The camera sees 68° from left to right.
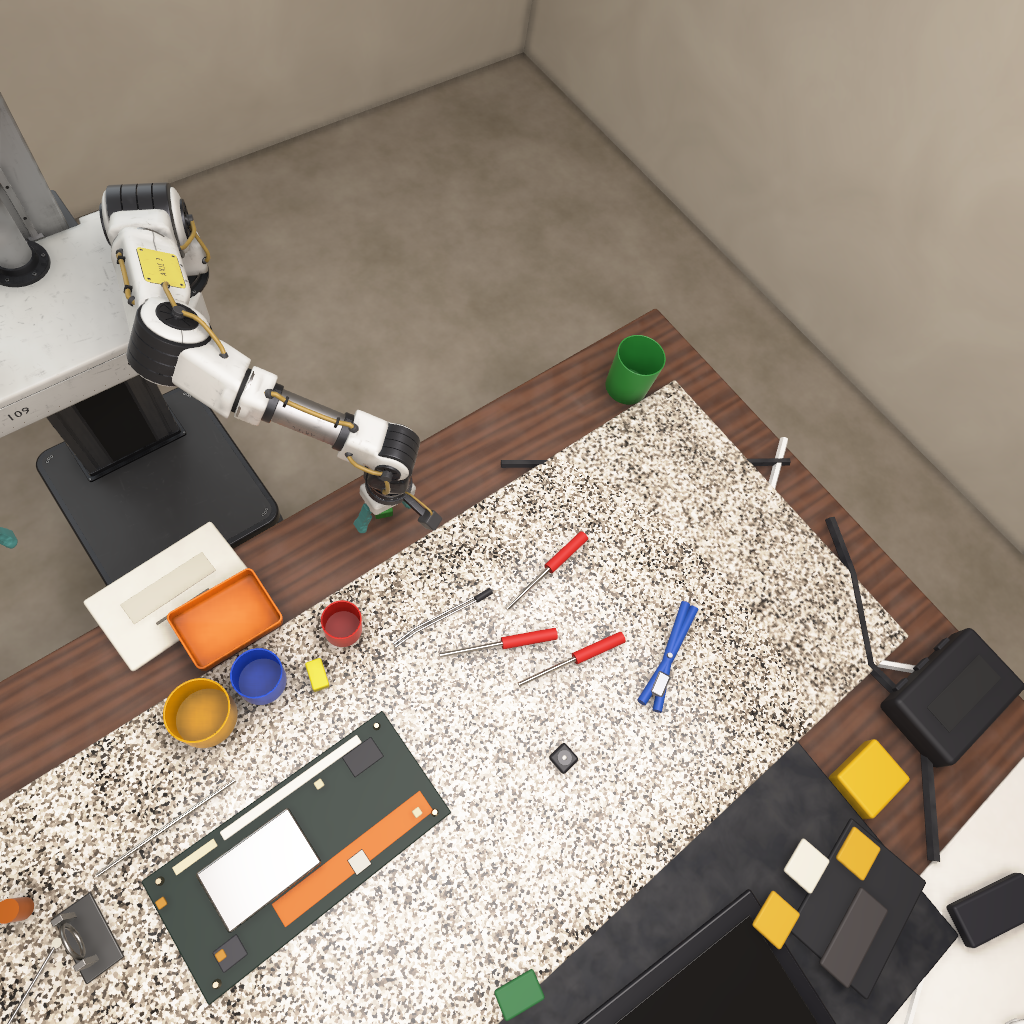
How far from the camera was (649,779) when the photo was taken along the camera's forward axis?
1162 mm

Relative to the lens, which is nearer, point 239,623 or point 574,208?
point 239,623

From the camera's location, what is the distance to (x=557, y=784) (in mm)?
1140

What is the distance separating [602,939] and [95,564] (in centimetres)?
130.8

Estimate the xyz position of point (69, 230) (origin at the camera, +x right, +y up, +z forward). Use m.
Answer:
(-0.709, 0.451, 1.213)

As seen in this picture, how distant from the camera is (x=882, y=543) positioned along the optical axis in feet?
7.509

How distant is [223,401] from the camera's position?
95.1cm

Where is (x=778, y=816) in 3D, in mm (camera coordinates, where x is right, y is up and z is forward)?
(412, -470, 1170)

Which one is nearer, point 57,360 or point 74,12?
point 57,360

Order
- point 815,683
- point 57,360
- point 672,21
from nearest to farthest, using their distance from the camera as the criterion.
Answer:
point 57,360 → point 815,683 → point 672,21

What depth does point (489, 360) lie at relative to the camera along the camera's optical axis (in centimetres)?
235.3

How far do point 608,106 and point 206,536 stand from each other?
232.7 cm

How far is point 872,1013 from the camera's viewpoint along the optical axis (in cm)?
107.6

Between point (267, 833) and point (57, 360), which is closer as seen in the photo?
point (267, 833)

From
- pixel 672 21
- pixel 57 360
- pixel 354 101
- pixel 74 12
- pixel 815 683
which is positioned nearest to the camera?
pixel 57 360

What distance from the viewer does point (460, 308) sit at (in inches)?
95.24

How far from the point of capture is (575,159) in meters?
2.775

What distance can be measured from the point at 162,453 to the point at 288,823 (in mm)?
1080

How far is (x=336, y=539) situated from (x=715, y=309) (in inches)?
70.80

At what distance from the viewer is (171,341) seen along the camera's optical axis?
92.4 cm

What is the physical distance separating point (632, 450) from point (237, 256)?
1.610 meters

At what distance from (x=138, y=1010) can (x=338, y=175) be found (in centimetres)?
240.4

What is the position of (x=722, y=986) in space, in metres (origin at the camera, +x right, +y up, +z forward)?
(0.292, -0.658, 1.051)
